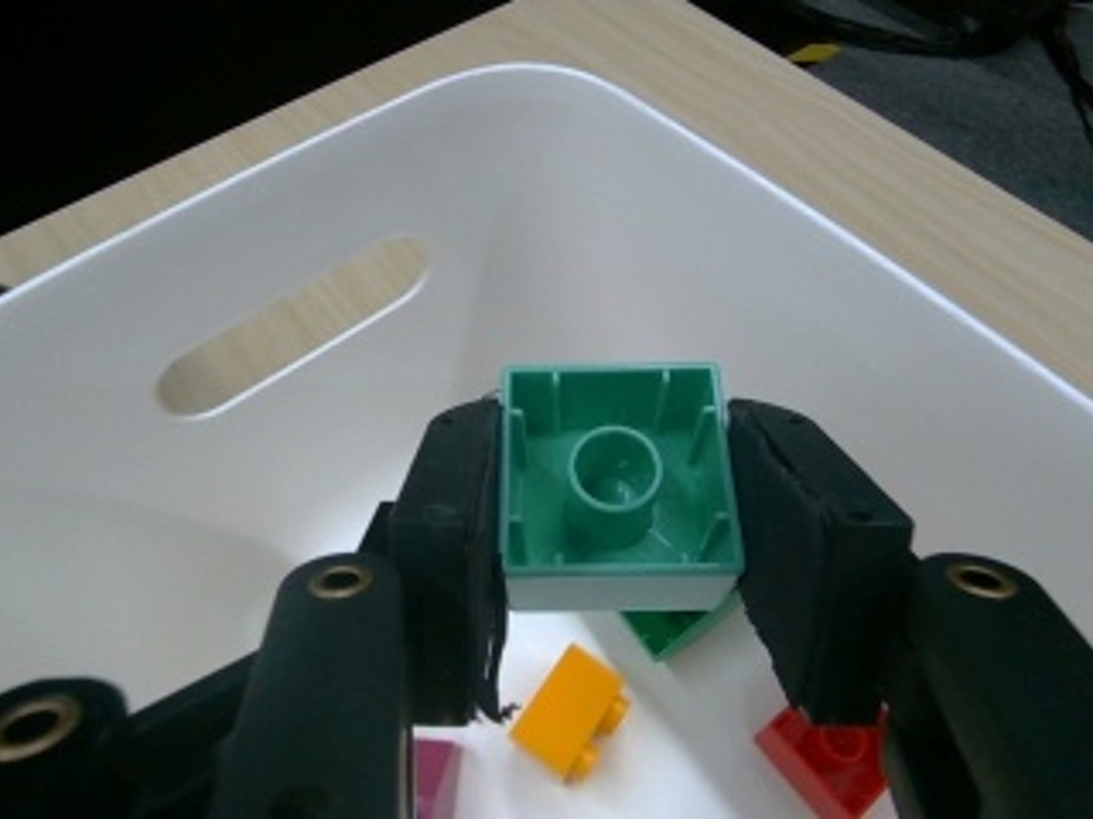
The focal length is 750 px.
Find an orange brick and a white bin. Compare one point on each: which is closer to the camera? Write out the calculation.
Orange brick: at (572, 708), depth ≈ 21.1 cm
White bin: at (35, 496), depth ≈ 17.3 cm
Comparison: 17.3 < 21.1
Answer: white bin
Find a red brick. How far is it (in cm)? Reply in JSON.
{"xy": [824, 755], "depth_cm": 20.5}
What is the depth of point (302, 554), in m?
0.267
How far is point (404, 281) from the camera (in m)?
0.349
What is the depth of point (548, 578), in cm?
9.2
